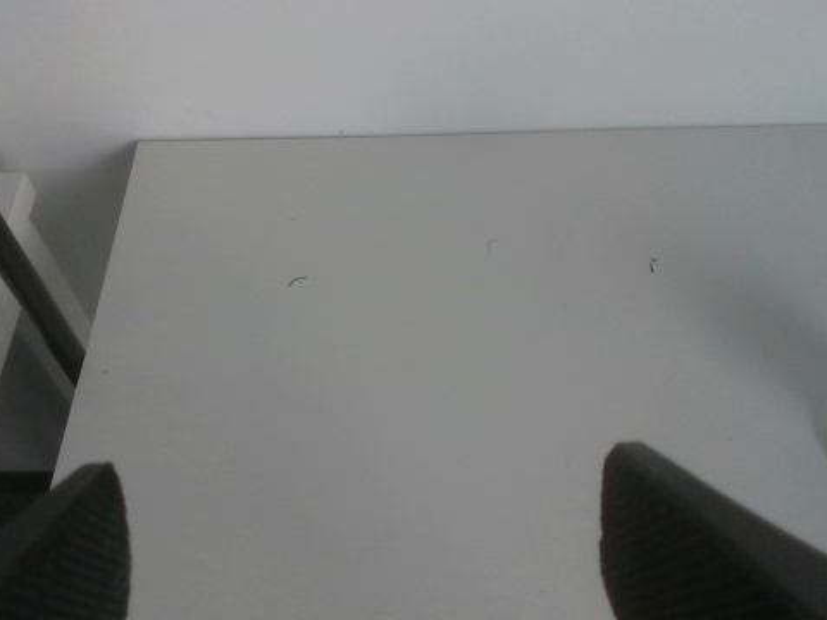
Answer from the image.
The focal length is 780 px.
How far must I push the gripper forward so the fingertips line up with the dark pole? Measure in cm. Say it as you would aloud. Answer: thirty-four centimetres
The dark pole, left of the hand or right of it? Answer: left
